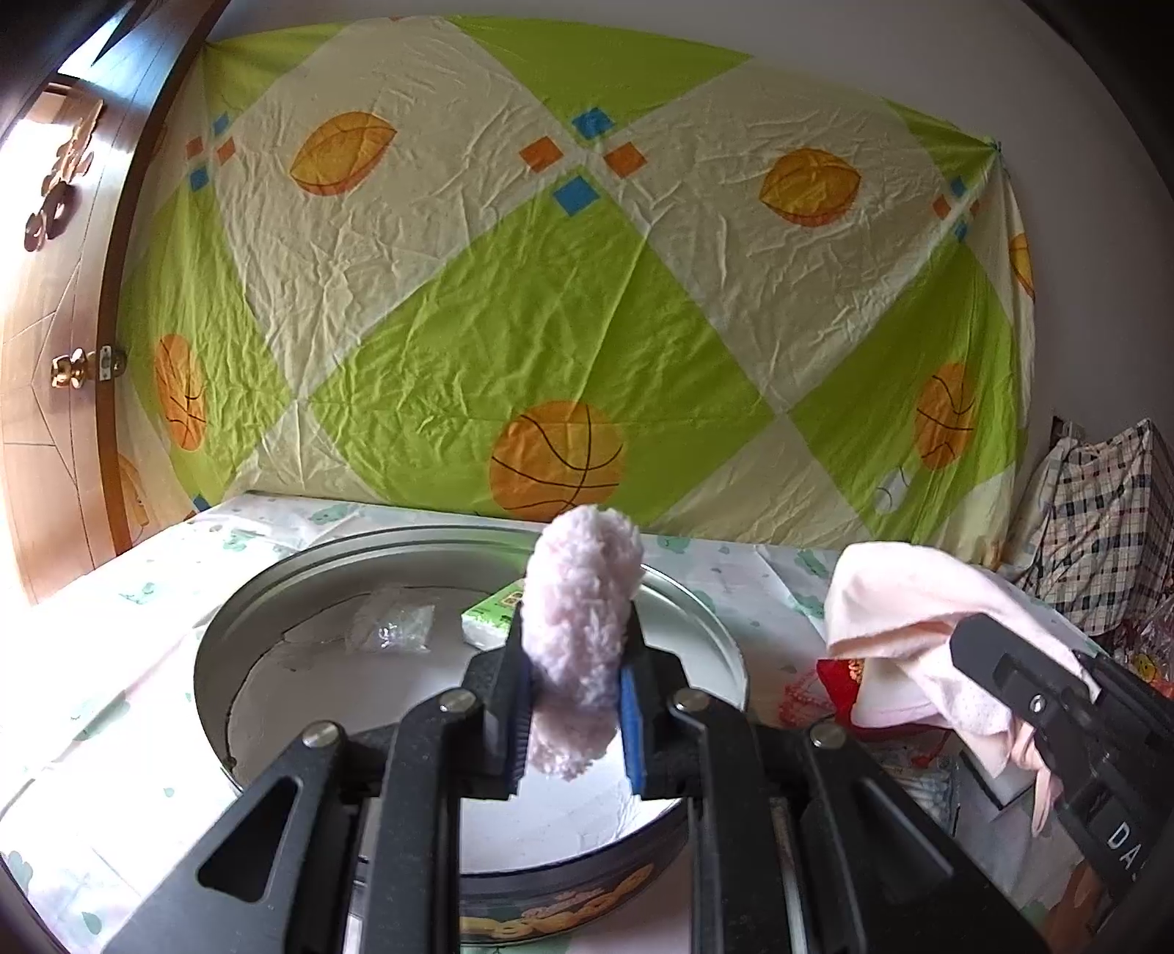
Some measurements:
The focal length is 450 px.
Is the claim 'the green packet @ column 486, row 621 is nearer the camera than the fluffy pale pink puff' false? yes
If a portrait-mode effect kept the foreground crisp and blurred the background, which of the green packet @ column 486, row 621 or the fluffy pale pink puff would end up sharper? the fluffy pale pink puff
